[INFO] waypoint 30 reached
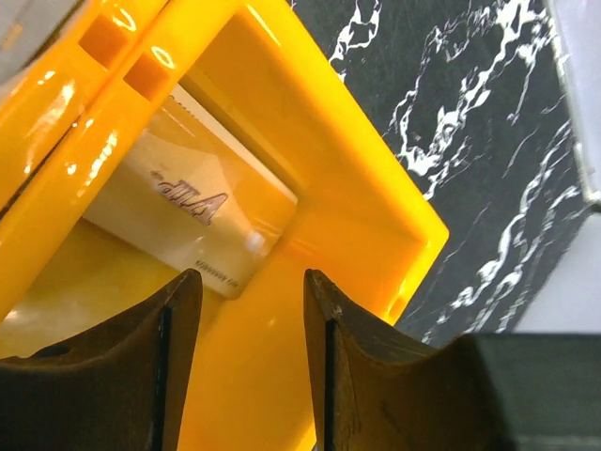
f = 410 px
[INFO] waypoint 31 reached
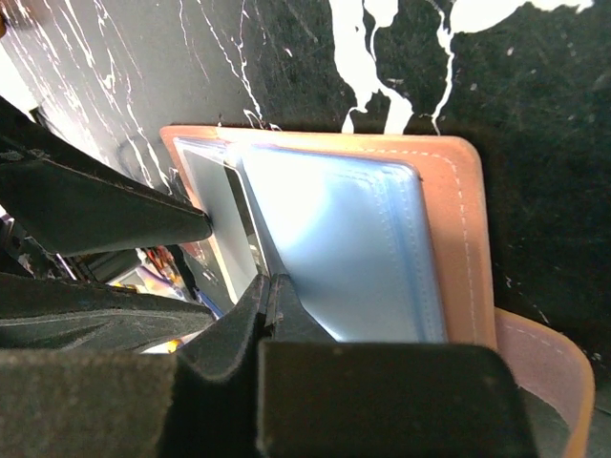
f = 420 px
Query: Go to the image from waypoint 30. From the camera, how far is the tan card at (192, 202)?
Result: ~161 mm.
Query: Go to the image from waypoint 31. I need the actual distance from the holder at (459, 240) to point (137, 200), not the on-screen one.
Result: ~128 mm.
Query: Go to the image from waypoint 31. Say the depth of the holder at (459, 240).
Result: ~85 mm.
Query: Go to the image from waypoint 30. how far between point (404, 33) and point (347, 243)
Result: ~128 mm.
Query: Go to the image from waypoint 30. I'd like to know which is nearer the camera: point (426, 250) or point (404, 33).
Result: Point (426, 250).
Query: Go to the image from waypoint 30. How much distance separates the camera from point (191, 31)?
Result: ~80 mm.
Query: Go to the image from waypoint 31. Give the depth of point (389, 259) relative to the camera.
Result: ~102 mm.
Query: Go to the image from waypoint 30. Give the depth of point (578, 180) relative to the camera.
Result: ~396 mm.
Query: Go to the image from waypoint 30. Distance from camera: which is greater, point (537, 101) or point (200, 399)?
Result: Point (537, 101).
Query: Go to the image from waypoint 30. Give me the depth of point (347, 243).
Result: ~167 mm.
